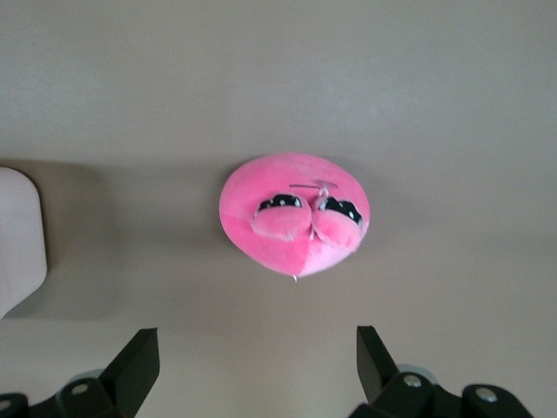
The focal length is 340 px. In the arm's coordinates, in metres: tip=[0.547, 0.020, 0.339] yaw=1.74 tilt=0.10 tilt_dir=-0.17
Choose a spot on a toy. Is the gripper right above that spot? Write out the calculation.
Toy: pixel (292, 212)
Where the gripper would land: (272, 240)
Offset right in the image: about 0.019 m
Offset up in the image: about 0.024 m
Image right, in the arm's axes = (cos(yaw), sin(yaw)) = (cos(1.74), sin(1.74)) = (-0.168, 0.986)
Image up, in the arm's axes = (-sin(yaw), cos(yaw)) = (-0.986, -0.168)
Move = offset right * image right + offset up * image up = 0.019 * (-0.168, 0.986) + 0.024 * (-0.986, -0.168) = (-0.027, 0.015) m
Goal = tip + move = (0.547, 0.020) + (-0.027, 0.015) = (0.520, 0.035) m
Distance to move = sqrt((-0.027)^2 + 0.015^2) = 0.031 m
Lined up (within 0.02 m)? 0.031 >= 0.02, so no
